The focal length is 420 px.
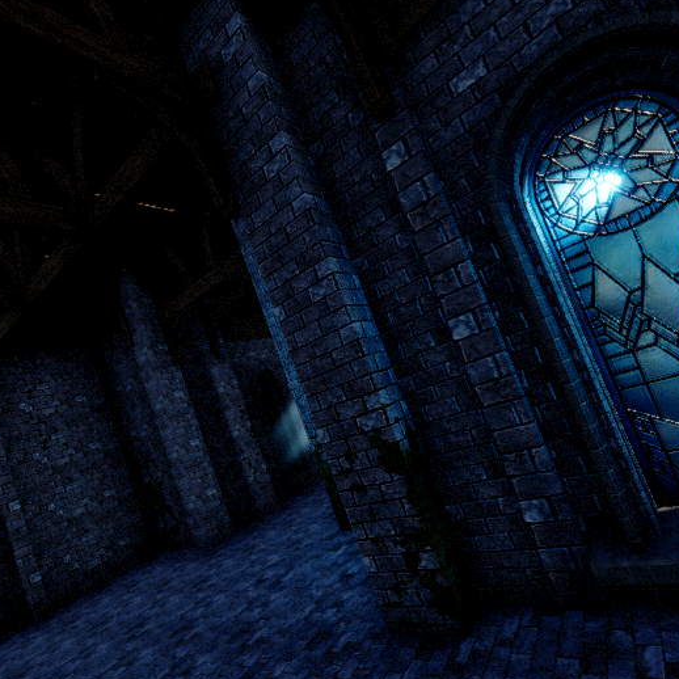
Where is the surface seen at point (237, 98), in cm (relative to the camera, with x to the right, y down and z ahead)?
(-122, -284, 514)

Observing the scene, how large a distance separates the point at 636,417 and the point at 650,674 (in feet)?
6.74

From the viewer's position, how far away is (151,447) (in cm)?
1261

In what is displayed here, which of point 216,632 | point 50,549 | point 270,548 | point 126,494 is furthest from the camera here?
point 126,494

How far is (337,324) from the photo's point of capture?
4.64 m

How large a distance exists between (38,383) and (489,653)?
13393 mm

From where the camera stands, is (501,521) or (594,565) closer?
(594,565)

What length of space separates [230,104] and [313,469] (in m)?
13.2

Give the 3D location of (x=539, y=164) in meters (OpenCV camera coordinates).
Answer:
(1.94, -1.69, 4.37)

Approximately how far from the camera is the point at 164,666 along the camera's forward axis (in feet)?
17.7

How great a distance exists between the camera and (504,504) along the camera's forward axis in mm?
4334

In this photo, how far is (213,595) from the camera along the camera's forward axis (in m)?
7.47

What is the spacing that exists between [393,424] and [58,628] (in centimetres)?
974

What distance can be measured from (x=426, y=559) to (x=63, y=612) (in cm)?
1052

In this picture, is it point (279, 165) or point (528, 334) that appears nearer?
point (528, 334)

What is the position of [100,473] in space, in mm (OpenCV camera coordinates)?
(-7479, 4200, 12378)

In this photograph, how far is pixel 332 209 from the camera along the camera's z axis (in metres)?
5.16

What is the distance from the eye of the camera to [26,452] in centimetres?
1107

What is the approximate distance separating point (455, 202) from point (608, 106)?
1461mm

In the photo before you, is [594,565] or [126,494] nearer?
[594,565]

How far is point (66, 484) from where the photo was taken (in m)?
11.5

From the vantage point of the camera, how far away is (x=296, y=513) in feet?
38.6

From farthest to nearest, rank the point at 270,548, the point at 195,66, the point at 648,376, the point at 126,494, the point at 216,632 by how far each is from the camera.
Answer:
the point at 126,494 > the point at 270,548 > the point at 216,632 > the point at 195,66 > the point at 648,376
